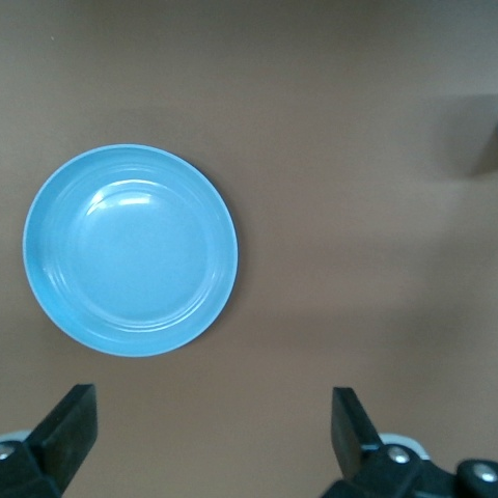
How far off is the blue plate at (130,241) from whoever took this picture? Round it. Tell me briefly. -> 0.39 m from the camera.
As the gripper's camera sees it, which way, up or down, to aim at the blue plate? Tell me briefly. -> Looks like up.
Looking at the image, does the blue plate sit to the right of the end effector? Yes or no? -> no
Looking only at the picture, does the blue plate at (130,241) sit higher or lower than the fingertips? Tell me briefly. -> In the picture, the blue plate at (130,241) appears higher than the fingertips.
